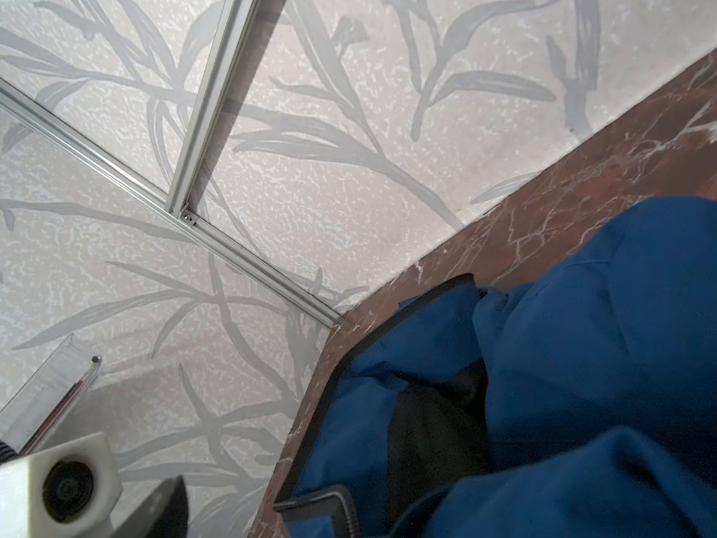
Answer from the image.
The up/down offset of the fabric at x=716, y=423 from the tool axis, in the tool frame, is 2.7 centimetres down.
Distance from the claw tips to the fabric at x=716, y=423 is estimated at 14.5 centimetres.
